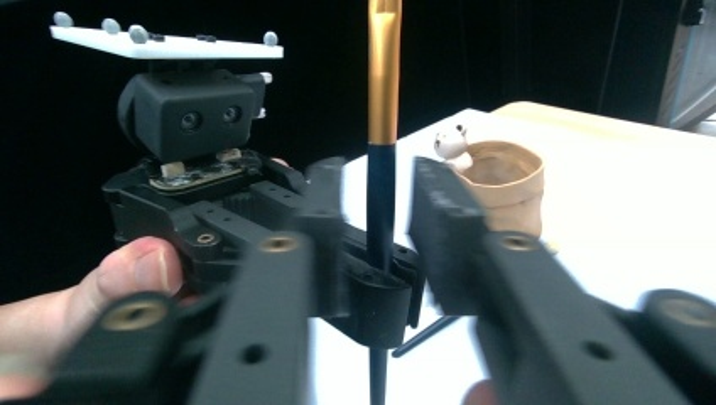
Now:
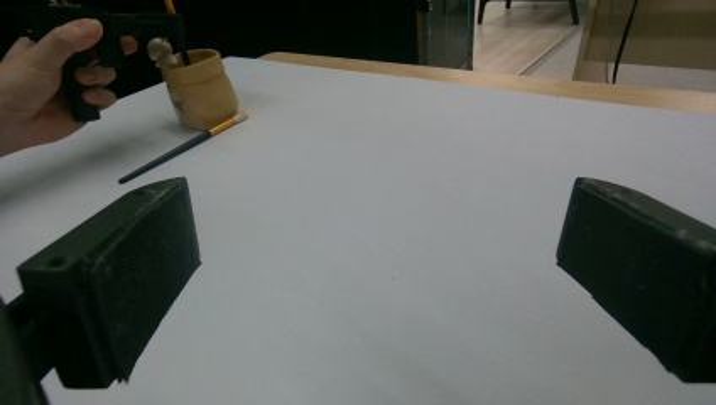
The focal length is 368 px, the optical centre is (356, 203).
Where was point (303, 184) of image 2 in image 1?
out of view
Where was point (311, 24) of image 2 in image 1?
[521, 44]
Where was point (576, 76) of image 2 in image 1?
out of view
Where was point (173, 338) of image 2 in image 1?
out of view
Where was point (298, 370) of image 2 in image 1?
out of view
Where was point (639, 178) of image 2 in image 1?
out of view
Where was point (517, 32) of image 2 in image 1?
out of view
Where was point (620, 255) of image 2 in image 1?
on the gripper
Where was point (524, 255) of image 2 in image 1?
out of view
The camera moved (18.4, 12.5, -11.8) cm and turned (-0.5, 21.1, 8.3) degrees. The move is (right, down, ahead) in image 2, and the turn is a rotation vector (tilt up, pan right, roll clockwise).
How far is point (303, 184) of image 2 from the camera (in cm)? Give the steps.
Same point in image 1: out of view, so can't triangulate
Depth by eye ≈ 31.6 cm
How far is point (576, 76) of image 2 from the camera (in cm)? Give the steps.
Same point in image 1: out of view, so can't triangulate
Depth by eye ≈ 138.8 cm
